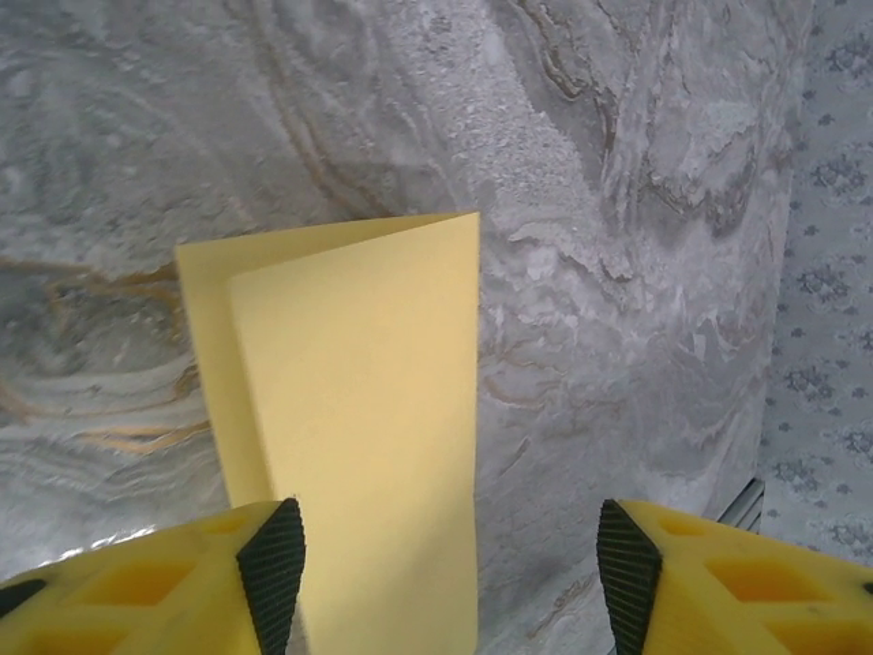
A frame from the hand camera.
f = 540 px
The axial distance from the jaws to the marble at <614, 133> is 227 mm.
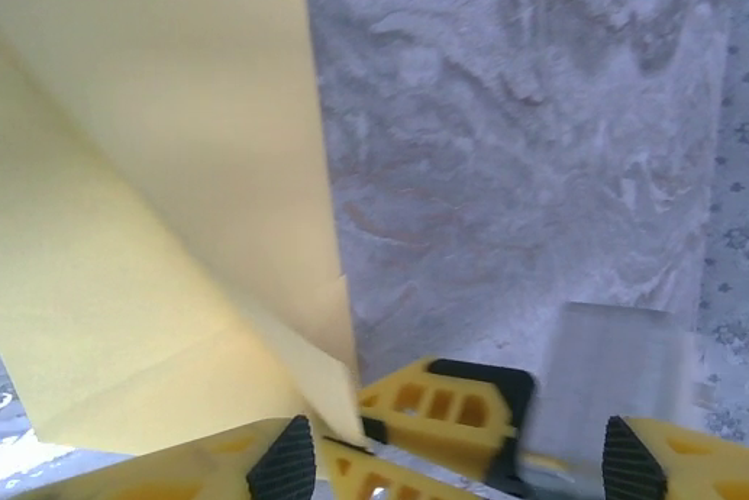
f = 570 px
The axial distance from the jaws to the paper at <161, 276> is 60 mm.
